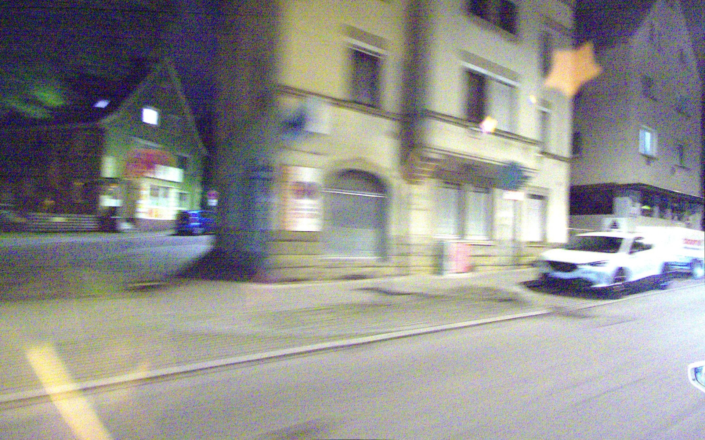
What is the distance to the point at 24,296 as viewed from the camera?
658cm

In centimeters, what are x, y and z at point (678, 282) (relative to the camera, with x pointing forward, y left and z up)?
(1050, -940, -167)

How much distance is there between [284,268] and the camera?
8.57m

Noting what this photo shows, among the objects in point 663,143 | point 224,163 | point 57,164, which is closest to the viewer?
point 224,163

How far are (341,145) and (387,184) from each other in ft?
5.83

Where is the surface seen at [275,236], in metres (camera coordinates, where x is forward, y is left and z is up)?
(8.41, 1.85, -0.31)

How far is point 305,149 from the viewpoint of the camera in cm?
882

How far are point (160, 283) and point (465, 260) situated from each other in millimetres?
8589

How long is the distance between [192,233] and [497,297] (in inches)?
816

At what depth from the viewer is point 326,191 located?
31.1ft

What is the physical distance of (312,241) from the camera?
29.2 feet

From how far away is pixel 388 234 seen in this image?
33.5 ft

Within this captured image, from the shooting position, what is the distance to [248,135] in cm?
1104

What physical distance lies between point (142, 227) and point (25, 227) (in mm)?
6302

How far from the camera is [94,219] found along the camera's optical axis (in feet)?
76.4

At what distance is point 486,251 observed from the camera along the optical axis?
12239 mm

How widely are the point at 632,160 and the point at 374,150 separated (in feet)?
49.9

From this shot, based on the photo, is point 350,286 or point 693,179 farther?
point 693,179

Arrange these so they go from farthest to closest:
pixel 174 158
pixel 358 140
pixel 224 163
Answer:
pixel 174 158
pixel 224 163
pixel 358 140

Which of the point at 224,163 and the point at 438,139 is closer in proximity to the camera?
the point at 438,139

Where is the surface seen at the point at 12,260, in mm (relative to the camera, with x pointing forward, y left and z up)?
(9775, 9267, -993)

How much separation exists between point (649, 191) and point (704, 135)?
10638mm

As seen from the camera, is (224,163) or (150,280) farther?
(224,163)
